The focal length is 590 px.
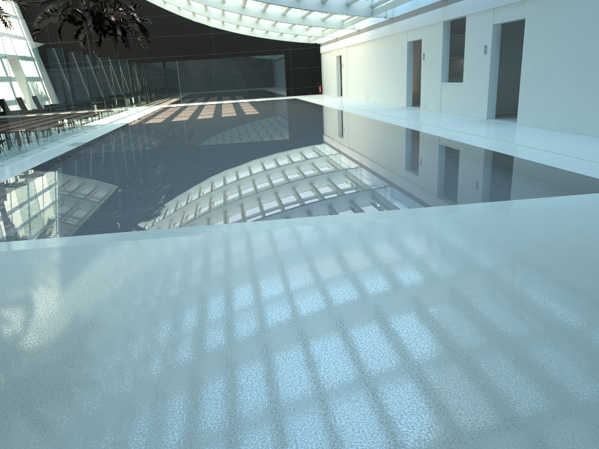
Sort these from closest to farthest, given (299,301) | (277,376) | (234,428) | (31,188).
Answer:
(234,428) → (277,376) → (299,301) → (31,188)

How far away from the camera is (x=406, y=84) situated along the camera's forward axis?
2350cm

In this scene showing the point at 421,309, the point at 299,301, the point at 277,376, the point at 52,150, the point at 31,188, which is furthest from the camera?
the point at 52,150

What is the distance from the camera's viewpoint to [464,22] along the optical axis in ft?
68.8

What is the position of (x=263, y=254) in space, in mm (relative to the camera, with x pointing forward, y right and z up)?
(5117, -313, -257)

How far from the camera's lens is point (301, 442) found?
2.35m

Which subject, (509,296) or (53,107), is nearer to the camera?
(509,296)

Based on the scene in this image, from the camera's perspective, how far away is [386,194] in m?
7.56

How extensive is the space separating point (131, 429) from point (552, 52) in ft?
42.4

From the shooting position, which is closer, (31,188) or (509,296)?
(509,296)

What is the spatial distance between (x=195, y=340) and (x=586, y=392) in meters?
2.07

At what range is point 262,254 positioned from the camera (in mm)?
5100

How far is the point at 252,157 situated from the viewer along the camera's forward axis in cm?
1195

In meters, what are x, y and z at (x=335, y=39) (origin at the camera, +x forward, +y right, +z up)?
(36.97, 2.11, 10.66)

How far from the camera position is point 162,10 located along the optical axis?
41.3 metres

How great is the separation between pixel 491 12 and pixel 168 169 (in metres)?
9.71

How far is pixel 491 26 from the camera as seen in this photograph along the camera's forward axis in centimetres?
1599

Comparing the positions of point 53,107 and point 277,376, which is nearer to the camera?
point 277,376

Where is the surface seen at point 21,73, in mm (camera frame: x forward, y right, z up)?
(15701, -7035, 3752)

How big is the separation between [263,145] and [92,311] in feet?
33.9

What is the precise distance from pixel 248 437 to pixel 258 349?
88cm

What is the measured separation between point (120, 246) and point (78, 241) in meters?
0.66

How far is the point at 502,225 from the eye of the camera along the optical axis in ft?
18.4
